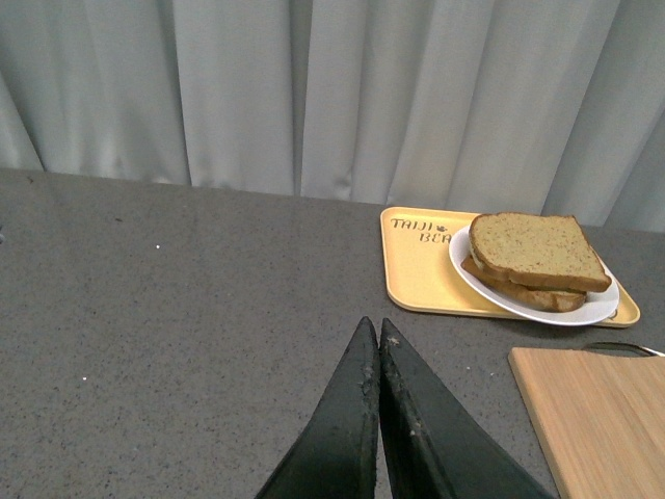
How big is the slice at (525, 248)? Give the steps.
Physical size: about 14.8 cm
Edges: (470, 244), (596, 255)
Apparent size = sqrt((596 - 470)^2 + (255 - 244)^2) = 126 px
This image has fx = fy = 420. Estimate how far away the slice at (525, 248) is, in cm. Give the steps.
Depth = focal length * physical size / apparent size = 420 * 14.8 / 126 = 49.3 cm
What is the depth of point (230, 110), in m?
0.618
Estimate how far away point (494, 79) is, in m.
0.560
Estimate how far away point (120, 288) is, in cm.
48.3
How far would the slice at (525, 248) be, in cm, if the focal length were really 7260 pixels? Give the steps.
Depth = focal length * physical size / apparent size = 7260 * 14.8 / 126 = 852.8 cm
